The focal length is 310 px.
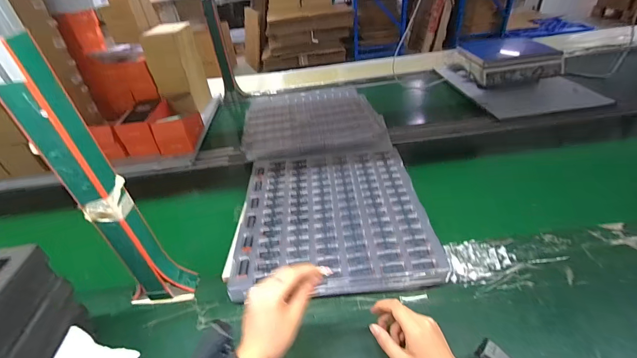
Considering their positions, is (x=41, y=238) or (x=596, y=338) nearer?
(x=596, y=338)

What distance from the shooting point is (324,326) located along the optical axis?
0.520 meters

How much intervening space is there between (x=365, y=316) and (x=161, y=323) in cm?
34.9

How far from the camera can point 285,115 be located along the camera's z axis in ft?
3.427

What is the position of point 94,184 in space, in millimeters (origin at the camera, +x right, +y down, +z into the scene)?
(-305, 7, 416)

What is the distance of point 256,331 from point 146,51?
105.4 cm

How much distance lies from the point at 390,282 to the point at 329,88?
0.862 metres

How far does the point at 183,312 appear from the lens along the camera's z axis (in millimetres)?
552

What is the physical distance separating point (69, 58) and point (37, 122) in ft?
2.563

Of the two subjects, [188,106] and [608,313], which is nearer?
[608,313]

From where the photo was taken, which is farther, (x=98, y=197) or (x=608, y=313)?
(x=608, y=313)

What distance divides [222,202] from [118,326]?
789mm

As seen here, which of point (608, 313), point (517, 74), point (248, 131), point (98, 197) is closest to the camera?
point (98, 197)

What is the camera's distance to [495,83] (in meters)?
1.191

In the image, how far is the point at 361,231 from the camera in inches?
24.38

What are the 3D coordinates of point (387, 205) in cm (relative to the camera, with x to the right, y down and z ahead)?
(15.2, 5.9, 67.0)

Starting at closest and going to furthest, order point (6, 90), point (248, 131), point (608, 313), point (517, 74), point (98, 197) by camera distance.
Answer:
point (6, 90) < point (98, 197) < point (608, 313) < point (248, 131) < point (517, 74)

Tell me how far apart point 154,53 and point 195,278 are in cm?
83.5

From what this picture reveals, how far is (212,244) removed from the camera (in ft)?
4.285

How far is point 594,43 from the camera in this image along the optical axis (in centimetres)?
176.7

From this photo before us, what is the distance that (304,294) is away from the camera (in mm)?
391

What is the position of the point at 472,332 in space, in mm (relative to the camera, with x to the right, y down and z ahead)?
(248, 247, 493)

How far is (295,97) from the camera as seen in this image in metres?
1.161
